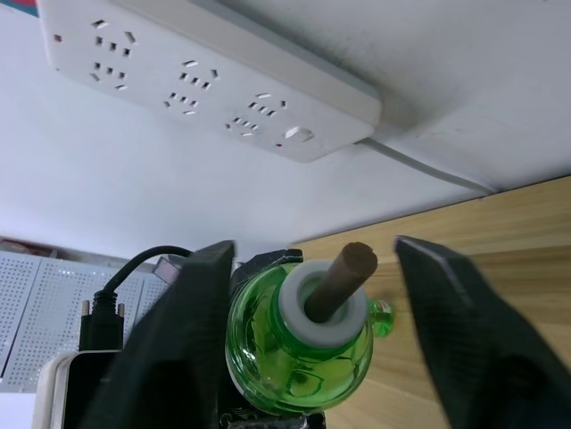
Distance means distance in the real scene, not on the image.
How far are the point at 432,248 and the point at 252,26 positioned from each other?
14.1 centimetres

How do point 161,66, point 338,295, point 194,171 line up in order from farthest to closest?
point 194,171 → point 161,66 → point 338,295

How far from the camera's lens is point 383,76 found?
21.5cm

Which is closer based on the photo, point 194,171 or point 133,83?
point 133,83

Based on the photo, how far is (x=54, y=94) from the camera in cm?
27.2

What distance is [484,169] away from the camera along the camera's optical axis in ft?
1.01

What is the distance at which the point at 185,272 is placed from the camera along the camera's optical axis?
7.8 cm

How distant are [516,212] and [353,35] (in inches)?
9.46

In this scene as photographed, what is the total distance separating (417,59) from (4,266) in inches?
60.15

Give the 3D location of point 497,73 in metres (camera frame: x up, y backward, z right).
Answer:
(0.080, -0.197, 0.122)

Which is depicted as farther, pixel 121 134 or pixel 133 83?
pixel 121 134

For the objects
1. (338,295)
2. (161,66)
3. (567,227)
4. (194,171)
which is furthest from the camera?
(194,171)

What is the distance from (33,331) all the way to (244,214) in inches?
45.36

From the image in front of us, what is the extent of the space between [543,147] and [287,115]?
0.21m

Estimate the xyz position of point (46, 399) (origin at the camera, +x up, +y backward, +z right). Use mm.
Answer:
(-66, -122, -85)

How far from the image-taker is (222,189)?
44.3cm

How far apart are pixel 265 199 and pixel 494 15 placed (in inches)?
13.36

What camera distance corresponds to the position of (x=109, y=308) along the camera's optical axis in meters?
0.17

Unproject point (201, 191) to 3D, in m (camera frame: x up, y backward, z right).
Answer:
(0.028, -0.468, -0.113)

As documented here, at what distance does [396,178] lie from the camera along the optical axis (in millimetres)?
341

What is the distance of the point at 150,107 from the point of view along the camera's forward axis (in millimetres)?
218

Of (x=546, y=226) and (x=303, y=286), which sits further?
(x=546, y=226)

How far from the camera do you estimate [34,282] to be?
4.147 ft
